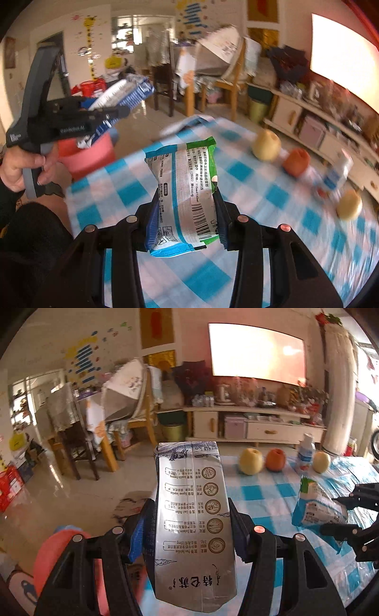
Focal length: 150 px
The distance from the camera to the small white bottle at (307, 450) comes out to 35.3 cm.
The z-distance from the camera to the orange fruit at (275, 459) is 40.3 cm.
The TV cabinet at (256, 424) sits 134.0 cm from the camera.
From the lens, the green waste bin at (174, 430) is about 155.2 cm away.
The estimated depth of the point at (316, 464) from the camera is 38.4 cm.
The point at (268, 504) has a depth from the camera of 32.1 cm.
